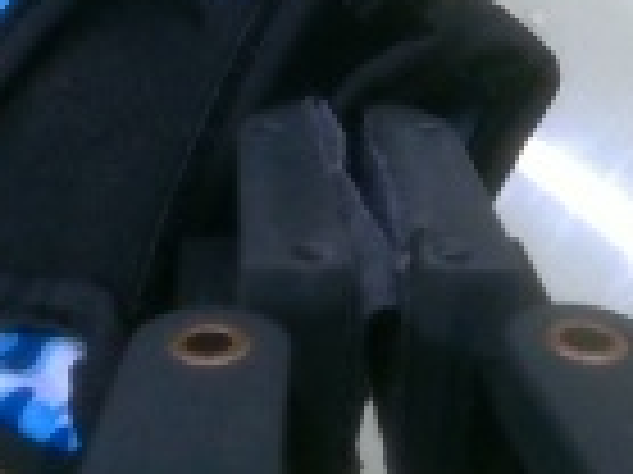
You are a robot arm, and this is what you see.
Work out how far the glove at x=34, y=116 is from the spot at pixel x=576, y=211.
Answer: ~0.108 metres
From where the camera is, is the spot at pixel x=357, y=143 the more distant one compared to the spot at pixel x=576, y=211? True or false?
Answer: False
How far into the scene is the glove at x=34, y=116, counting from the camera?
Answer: ~0.114 metres
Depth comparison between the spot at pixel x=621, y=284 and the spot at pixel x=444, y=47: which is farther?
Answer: The spot at pixel x=621, y=284
